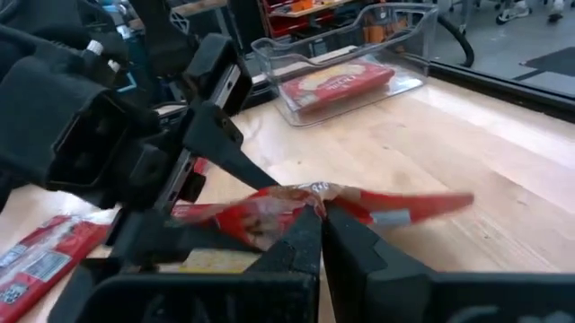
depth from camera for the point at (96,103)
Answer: around 0.128 meters
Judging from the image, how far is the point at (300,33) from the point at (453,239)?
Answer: around 3.126 meters
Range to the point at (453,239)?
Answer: around 0.217 meters
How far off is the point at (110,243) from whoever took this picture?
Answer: around 0.154 meters
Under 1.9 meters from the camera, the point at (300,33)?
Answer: no
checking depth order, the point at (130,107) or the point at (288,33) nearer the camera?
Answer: the point at (130,107)
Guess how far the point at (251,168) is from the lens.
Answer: around 0.160 meters
